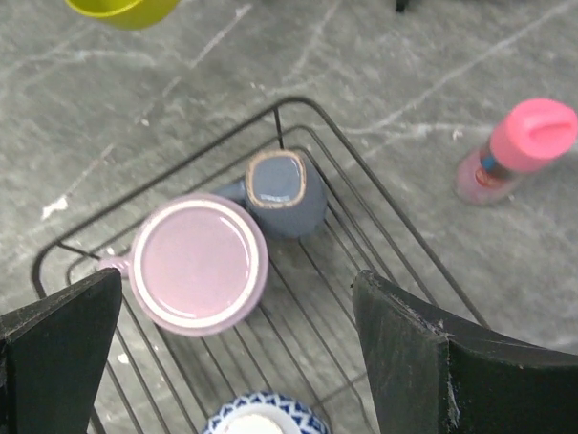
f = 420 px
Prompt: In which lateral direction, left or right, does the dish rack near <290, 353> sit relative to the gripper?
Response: Right.

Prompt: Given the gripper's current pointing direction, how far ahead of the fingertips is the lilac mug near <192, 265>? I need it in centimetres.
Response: 8.9 centimetres.

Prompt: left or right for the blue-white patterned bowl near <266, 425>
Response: Right.

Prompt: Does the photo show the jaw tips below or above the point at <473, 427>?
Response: Above.

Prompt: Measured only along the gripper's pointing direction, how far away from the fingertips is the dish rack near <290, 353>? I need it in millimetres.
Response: 75 millimetres.

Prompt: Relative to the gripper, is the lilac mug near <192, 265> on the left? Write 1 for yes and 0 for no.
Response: 1

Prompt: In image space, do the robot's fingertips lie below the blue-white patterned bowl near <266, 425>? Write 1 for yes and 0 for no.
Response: 0.

